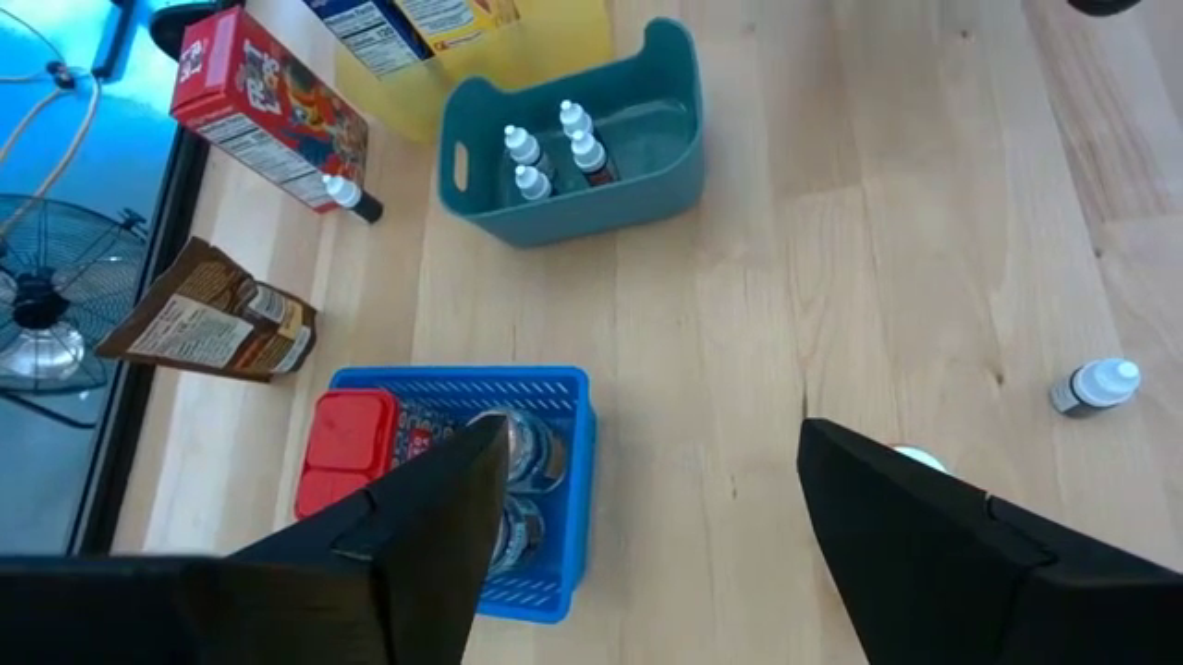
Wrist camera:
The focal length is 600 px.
> Which would take more wrapping paper to cover completely, the white-capped dropper bottle at 1098,386 or the red carton at 252,100?
The red carton.
> Two boxes are each made to snugly fit one item, the red carton at 252,100 or the white-capped dropper bottle at 1098,386. Which box is made for the red carton at 252,100, the bigger box or the smaller box?
The bigger box.
